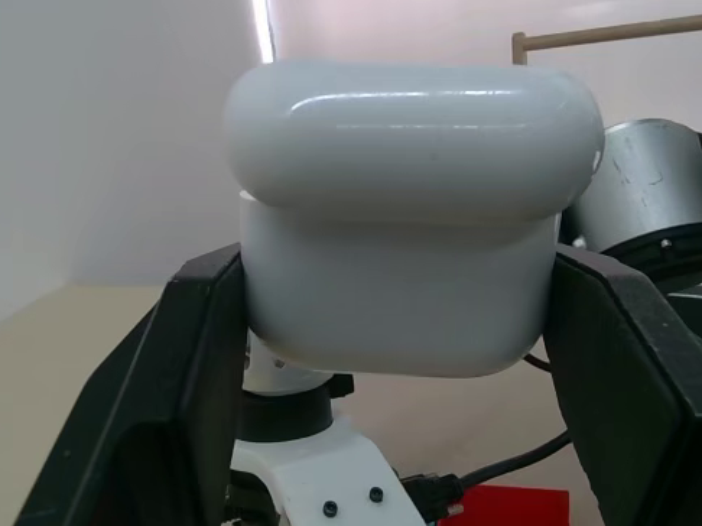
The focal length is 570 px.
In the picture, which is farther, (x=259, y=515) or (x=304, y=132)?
(x=259, y=515)

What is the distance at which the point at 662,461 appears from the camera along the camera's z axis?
65 mm

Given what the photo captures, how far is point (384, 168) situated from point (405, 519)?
6.76 inches

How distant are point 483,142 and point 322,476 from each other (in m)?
0.178

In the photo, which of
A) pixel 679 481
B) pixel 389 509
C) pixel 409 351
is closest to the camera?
pixel 679 481

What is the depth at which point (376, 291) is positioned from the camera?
8.9 centimetres

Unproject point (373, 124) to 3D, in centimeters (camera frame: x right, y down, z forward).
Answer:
(0.3, -1.8, 7.3)

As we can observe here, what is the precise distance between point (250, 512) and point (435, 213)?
0.203 m

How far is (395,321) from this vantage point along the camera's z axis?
3.57 inches

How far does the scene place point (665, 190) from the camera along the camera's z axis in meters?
0.236

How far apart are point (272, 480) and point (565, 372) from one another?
0.520ft

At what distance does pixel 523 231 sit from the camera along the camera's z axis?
84mm

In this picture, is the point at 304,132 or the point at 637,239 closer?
the point at 304,132

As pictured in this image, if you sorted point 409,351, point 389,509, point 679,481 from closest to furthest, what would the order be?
point 679,481 → point 409,351 → point 389,509

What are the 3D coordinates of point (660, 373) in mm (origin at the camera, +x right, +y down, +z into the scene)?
(35, 12, 65)

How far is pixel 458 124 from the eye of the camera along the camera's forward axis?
0.236 ft

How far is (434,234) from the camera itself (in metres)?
0.085

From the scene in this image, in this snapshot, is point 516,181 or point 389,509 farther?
point 389,509

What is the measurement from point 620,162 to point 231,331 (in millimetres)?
213

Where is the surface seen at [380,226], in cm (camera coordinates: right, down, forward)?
(0.4, -0.6, 8.5)

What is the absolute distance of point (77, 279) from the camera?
2.856 ft

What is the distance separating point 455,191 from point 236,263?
38mm

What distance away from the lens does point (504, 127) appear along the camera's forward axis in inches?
2.80
